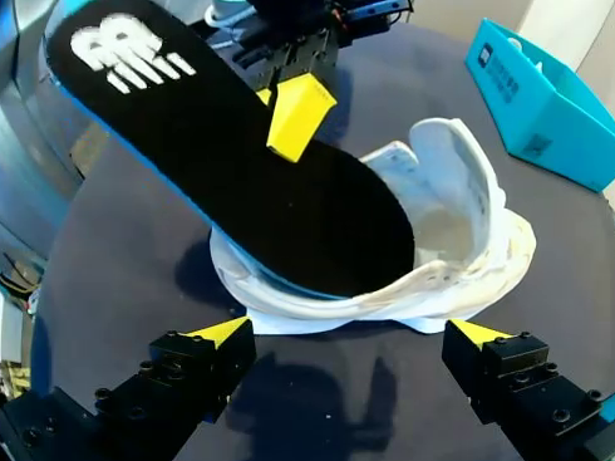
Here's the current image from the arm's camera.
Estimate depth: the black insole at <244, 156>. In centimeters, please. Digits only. 10.6
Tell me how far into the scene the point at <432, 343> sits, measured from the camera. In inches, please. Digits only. 7.9
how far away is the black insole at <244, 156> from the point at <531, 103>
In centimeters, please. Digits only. 41.1
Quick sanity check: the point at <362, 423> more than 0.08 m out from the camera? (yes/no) Yes
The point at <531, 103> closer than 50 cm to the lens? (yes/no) Yes
